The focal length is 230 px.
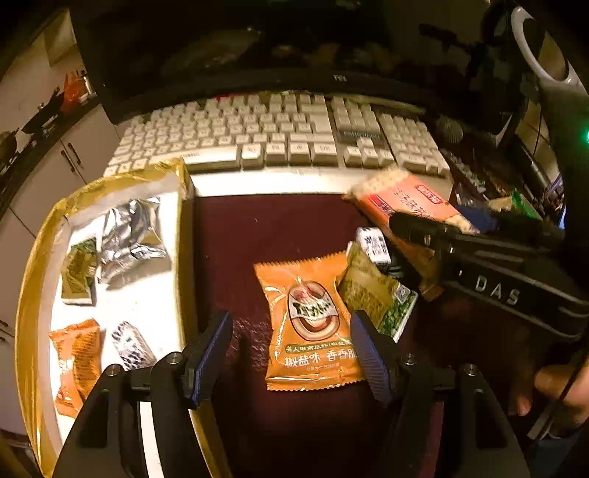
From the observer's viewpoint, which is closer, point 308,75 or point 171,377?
point 171,377

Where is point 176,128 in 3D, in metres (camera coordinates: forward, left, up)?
(0.221, 0.141, 0.155)

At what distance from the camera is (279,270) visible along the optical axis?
14.9 centimetres

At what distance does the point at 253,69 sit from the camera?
0.219 m

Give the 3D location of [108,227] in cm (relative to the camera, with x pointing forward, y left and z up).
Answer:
(15.5, 16.7, 2.4)

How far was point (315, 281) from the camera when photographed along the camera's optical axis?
14.3 centimetres

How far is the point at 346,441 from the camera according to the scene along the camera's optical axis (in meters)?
0.100

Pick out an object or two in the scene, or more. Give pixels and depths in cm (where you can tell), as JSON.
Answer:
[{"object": "orange seed packet", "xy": [309, 324], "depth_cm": 12.7}, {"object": "keyboard", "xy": [276, 129], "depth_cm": 22.0}, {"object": "gold-rimmed box", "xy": [37, 257]}, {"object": "maroon mat", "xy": [258, 239], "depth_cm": 18.0}, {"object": "green pea packet", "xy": [372, 294], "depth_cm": 13.4}, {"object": "small green sachet", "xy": [79, 272]}]

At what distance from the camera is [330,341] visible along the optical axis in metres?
0.122

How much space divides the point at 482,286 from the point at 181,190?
0.191 meters

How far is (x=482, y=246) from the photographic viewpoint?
0.260 feet

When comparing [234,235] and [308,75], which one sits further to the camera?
[308,75]

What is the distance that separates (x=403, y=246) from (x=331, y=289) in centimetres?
6.2

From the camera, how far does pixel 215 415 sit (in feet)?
0.357

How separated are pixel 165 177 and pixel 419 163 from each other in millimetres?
270

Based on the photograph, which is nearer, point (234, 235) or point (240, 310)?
point (240, 310)

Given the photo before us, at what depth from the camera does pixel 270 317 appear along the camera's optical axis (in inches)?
5.76

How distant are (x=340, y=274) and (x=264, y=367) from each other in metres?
0.077
